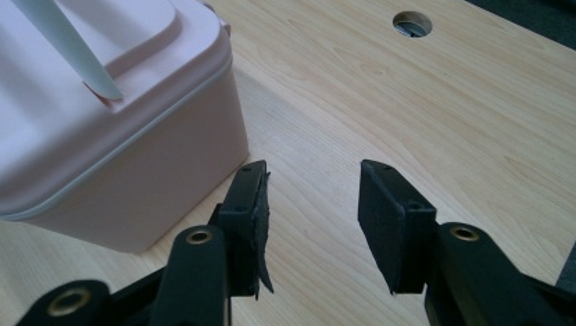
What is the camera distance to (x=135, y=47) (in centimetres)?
15.7

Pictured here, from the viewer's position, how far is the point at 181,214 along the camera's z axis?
26.6cm

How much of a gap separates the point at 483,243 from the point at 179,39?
0.174 meters

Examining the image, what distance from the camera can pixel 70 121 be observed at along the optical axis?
14.0 centimetres

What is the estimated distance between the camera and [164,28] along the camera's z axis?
0.539 feet

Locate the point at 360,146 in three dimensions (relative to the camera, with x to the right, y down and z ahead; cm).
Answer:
(7.3, -1.7, 30.6)

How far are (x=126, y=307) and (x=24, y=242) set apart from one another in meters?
0.291

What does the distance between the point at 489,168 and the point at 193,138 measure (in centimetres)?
27.6

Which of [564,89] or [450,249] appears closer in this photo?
[450,249]

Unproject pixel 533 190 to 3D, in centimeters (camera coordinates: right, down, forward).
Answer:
(23.1, 2.6, 28.1)

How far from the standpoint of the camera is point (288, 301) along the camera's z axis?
0.244m

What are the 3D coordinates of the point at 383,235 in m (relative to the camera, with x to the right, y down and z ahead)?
(0.026, 0.020, 0.083)

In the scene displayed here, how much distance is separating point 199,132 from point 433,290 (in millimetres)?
173

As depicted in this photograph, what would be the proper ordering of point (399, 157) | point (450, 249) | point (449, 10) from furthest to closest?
point (449, 10)
point (399, 157)
point (450, 249)

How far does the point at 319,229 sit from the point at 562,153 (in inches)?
10.10

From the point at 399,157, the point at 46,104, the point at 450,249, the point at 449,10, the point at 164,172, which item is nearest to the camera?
the point at 450,249

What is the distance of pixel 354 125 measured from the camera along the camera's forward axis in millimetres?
317

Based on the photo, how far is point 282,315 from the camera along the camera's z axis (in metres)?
0.240

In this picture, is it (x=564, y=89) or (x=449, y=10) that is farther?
(x=449, y=10)

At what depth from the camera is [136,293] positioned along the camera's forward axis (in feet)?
0.208

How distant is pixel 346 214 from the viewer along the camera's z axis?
275 mm

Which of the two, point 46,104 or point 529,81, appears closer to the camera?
point 46,104

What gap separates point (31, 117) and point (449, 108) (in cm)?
34.8
